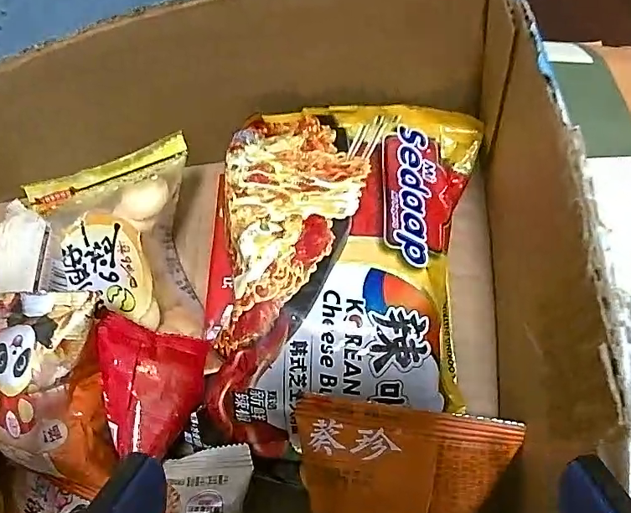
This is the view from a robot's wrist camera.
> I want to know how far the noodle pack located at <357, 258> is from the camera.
194 mm
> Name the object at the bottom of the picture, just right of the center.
An orange-brown packet
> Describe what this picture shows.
An open cardboard box holds a variety of packaged foods, including a Sedaap noodle pack and several smaller colorful packets, with dark gripper tips at the bottom edge.
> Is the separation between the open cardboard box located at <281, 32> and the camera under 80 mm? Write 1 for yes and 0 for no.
0
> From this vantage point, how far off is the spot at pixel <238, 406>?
187 mm
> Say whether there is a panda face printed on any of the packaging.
Yes, on a packet at the left
